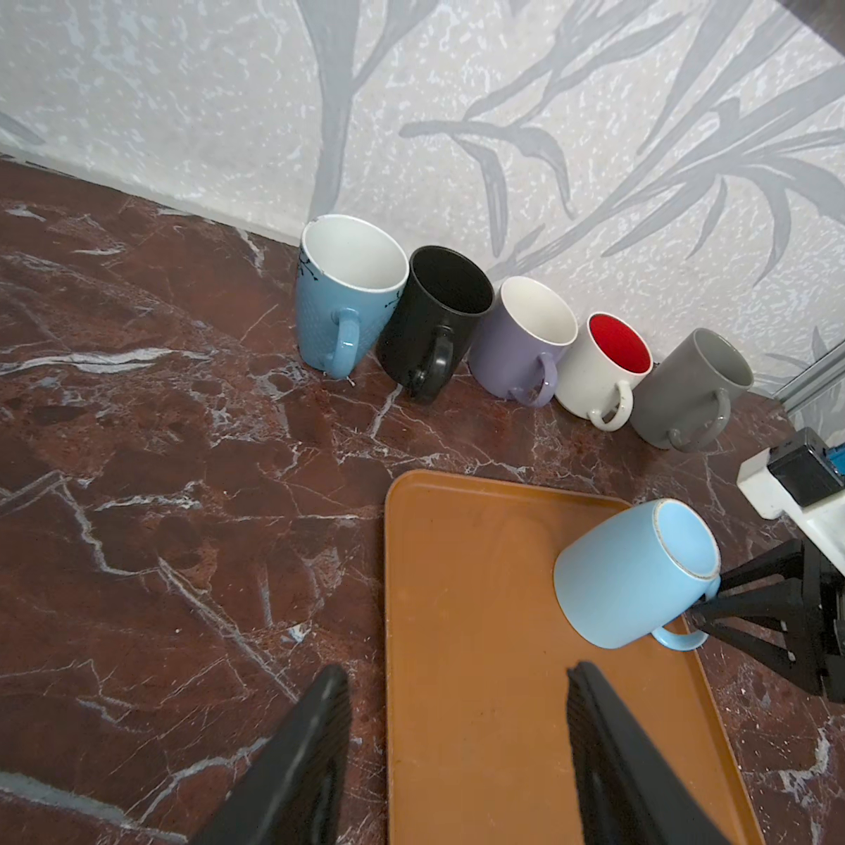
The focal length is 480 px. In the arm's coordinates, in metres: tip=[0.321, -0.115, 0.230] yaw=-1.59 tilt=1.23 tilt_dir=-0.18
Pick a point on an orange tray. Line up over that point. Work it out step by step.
Orange tray: at (482, 641)
Going straight down, the gripper lands at: (272, 805)
Error right in the image ≈ 0.121 m
Error up in the image ≈ 0.089 m
Image right, in the arm's axes = (cos(yaw), sin(yaw)) = (cos(-1.59), sin(-1.59)) = (-0.019, -1.000)
Image up, in the arm's axes = (-sin(yaw), cos(yaw)) = (1.000, -0.019)
Move = error right × image right + error up × image up = 0.121 × (-0.019, -1.000) + 0.089 × (1.000, -0.019) = (0.087, -0.123) m
Target = tip + move = (0.321, -0.115) + (0.087, -0.123) = (0.408, -0.238) m
Length of the move = √(0.087² + (-0.123)²) = 0.151 m
Lined up before the move (within 0.02 m)? 0.151 ≥ 0.02, so no
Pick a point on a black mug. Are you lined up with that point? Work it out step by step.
Black mug: at (416, 324)
Going straight down, the gripper lands at: (272, 805)
Error right in the image ≈ 0.032 m
Error up in the image ≈ 0.296 m
Image right, in the arm's axes = (cos(yaw), sin(yaw)) = (cos(-1.59), sin(-1.59)) = (-0.019, -1.000)
Image up, in the arm's axes = (-sin(yaw), cos(yaw)) = (1.000, -0.019)
Move = error right × image right + error up × image up = 0.032 × (-0.019, -1.000) + 0.296 × (1.000, -0.019) = (0.295, -0.038) m
Target = tip + move = (0.321, -0.115) + (0.295, -0.038) = (0.616, -0.153) m
Length of the move = √(0.295² + (-0.038)²) = 0.297 m
Lined up (within 0.02 m)? 0.297 ≥ 0.02, so no
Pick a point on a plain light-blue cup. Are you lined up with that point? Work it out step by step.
Plain light-blue cup: at (637, 570)
Going straight down, the gripper lands at: (272, 805)
Error right in the image ≈ 0.204 m
Error up in the image ≈ 0.121 m
Image right, in the arm's axes = (cos(yaw), sin(yaw)) = (cos(-1.59), sin(-1.59)) = (-0.019, -1.000)
Image up, in the arm's axes = (-sin(yaw), cos(yaw)) = (1.000, -0.019)
Move = error right × image right + error up × image up = 0.204 × (-0.019, -1.000) + 0.121 × (1.000, -0.019) = (0.117, -0.206) m
Target = tip + move = (0.321, -0.115) + (0.117, -0.206) = (0.438, -0.321) m
Length of the move = √(0.117² + (-0.206)²) = 0.237 m
Lined up (within 0.02 m)? 0.237 ≥ 0.02, so no
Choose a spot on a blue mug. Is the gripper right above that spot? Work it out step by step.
Blue mug: at (351, 262)
Going straight down, the gripper lands at: (272, 805)
Error right in the image ≈ -0.030 m (measured in the arm's xy plane; from this camera angle, the point appears right of the landing spot)
Error up in the image ≈ 0.334 m
Image right, in the arm's axes = (cos(yaw), sin(yaw)) = (cos(-1.59), sin(-1.59)) = (-0.019, -1.000)
Image up, in the arm's axes = (-sin(yaw), cos(yaw)) = (1.000, -0.019)
Move = error right × image right + error up × image up = -0.030 × (-0.019, -1.000) + 0.334 × (1.000, -0.019) = (0.335, 0.024) m
Target = tip + move = (0.321, -0.115) + (0.335, 0.024) = (0.656, -0.091) m
Length of the move = √(0.335² + 0.024²) = 0.336 m
Lined up (within 0.02 m)? 0.336 ≥ 0.02, so no
